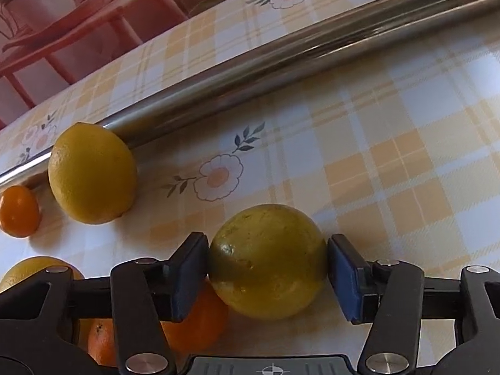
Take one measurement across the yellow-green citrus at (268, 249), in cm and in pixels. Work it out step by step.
Actual span ≈ 4.0 cm
Edges: (268, 204), (268, 321)
Apparent span = 321 − 204 = 117 px
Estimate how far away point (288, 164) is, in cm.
20.9
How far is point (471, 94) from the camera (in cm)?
18.2
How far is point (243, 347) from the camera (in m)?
0.16
